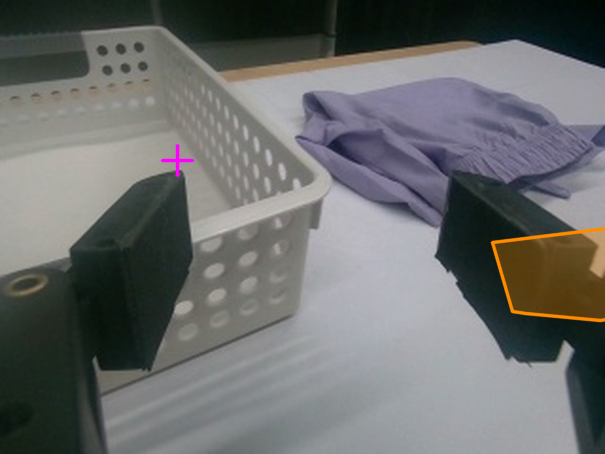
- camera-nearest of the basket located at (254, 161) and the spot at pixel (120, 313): The spot at pixel (120, 313)
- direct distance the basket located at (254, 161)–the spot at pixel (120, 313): 15.5 cm
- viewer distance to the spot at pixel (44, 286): 7.0 cm
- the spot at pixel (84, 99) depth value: 34.8 cm
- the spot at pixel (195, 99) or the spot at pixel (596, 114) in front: The spot at pixel (195, 99)
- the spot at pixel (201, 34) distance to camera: 161.1 cm
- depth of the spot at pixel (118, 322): 7.6 cm
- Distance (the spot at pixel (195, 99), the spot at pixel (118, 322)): 24.8 cm
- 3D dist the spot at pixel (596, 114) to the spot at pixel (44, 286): 55.8 cm
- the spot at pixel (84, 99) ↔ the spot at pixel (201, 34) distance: 143.6 cm
